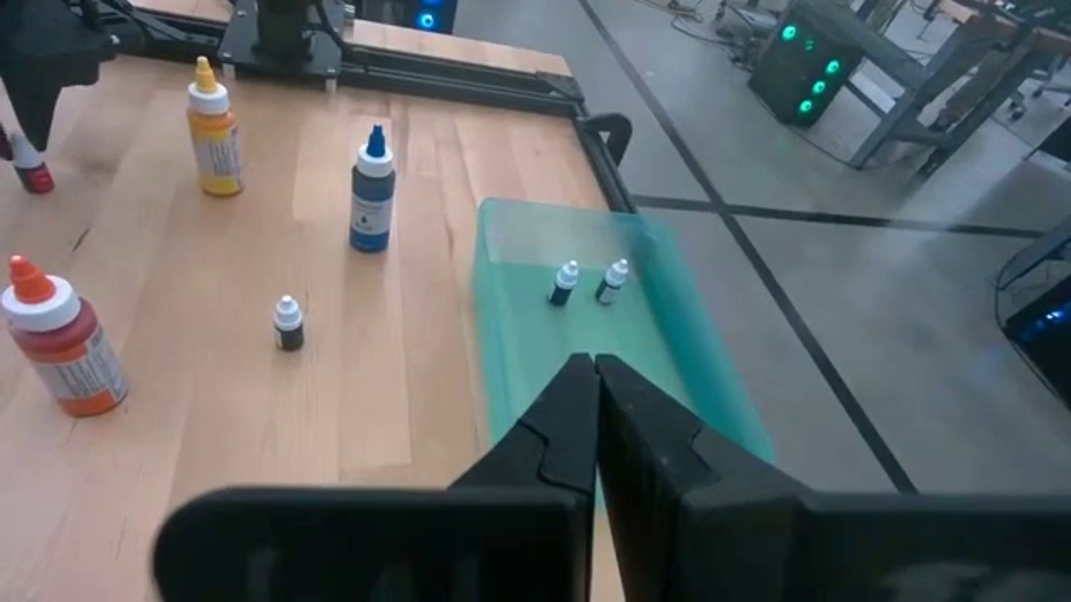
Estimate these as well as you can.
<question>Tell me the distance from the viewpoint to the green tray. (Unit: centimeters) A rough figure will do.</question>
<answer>about 51 centimetres</answer>
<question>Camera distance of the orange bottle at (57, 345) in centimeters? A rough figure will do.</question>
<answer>about 28 centimetres</answer>
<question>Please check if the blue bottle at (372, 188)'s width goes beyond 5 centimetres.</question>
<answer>no</answer>
